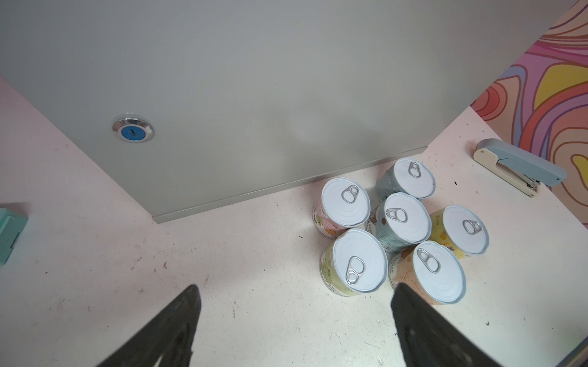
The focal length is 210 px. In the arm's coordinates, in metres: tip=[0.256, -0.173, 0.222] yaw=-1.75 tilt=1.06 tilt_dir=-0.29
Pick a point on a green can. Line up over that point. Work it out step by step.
Green can: pixel (355, 263)
Spot straight below the gripper: (263, 316)
Gap right in the picture ≈ 0.108 m
Gap up in the picture ≈ 0.051 m
Picture right, in the arm's axes = (cos(yaw), sin(yaw)) = (cos(-1.75), sin(-1.75)) = (-0.178, -0.984)
Picture up, in the arm's axes = (-sin(yaw), cos(yaw)) = (0.984, -0.178)
Move = gap right × picture right + gap up × picture up = 0.108 × (-0.178, -0.984) + 0.051 × (0.984, -0.178) = (0.031, -0.115) m
Target = tip + move = (0.256, -0.173) + (0.031, -0.115) = (0.287, -0.288) m
Distance to move = √(0.031² + (-0.115)²) = 0.119 m
Lined up before moving (within 0.02 m)? 0.119 ≥ 0.02, so no
